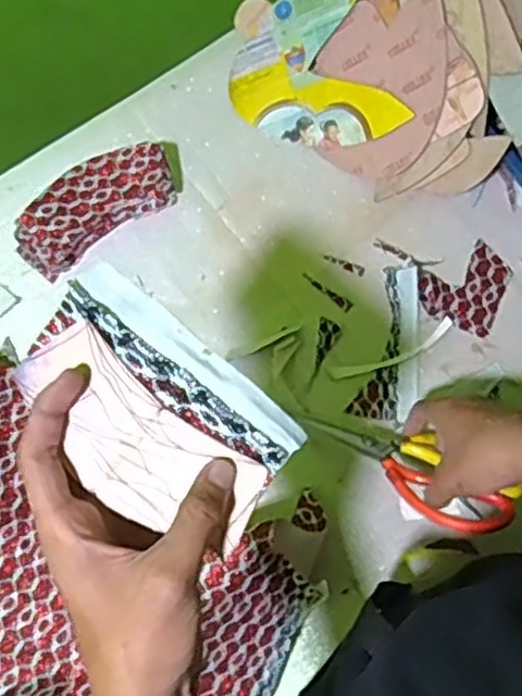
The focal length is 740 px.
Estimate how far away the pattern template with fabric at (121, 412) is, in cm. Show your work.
Edge pixels: (46, 333), (254, 510)
Real size ≈ 13.4 cm
Apparent size = √((254 − 46)² + (510 − 333)²) = 273 px
Depth = focal length × real size / apparent size = 740 × 13.4 / 273 = 36.3 cm
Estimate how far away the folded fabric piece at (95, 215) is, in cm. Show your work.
Edge pixels: (18, 253), (177, 148)
Real size ≈ 18.2 cm
Apparent size = √((177 − 18)² + (253 − 148)²) = 191 px
Depth = focal length × real size / apparent size = 740 × 18.2 / 191 = 70.5 cm
